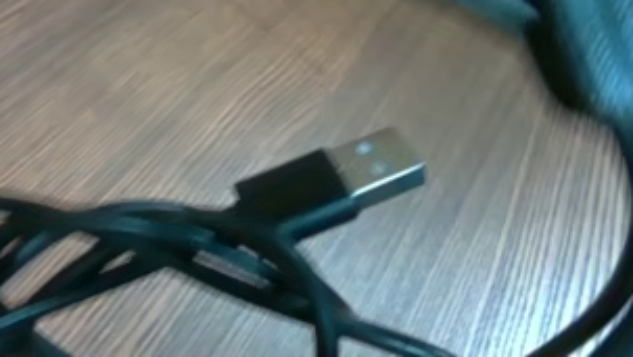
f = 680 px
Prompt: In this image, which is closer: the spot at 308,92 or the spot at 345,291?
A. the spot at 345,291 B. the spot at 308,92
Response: A.

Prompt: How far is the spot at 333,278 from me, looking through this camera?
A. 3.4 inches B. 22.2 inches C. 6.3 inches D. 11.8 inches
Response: D.

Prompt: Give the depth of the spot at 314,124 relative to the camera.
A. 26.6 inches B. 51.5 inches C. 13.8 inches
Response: C.

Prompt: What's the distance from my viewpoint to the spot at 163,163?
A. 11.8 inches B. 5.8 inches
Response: A.

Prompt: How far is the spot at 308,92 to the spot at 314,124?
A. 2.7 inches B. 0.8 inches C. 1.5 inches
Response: B.

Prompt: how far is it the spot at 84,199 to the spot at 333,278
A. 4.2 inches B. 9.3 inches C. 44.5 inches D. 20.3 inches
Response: A.

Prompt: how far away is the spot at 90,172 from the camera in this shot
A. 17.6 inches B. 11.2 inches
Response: B.

